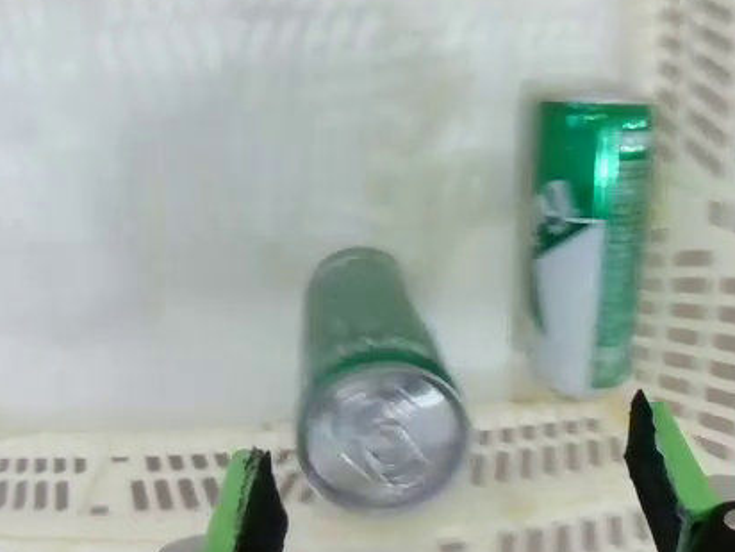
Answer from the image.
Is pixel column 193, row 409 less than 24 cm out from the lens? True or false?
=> False
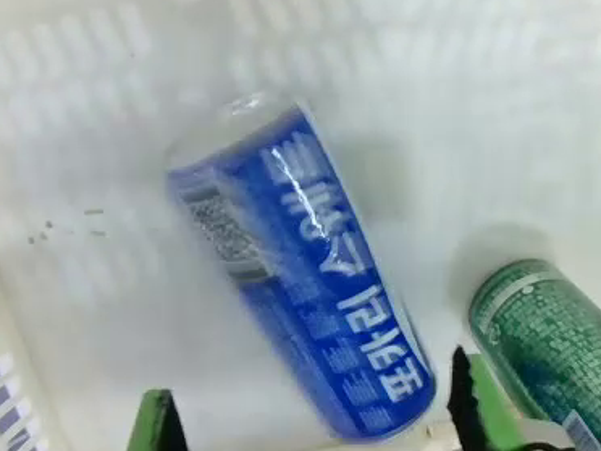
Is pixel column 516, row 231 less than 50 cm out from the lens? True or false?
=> True
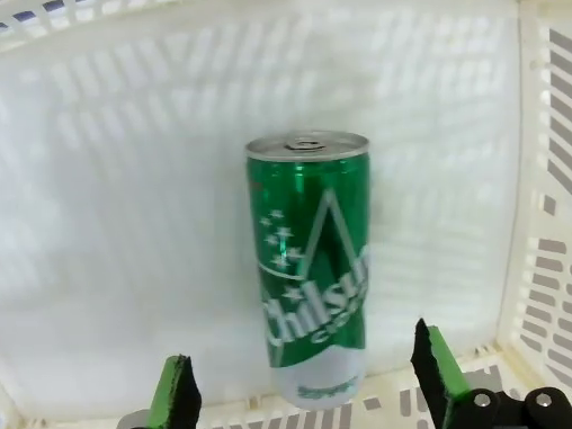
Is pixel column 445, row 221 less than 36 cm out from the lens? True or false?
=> True
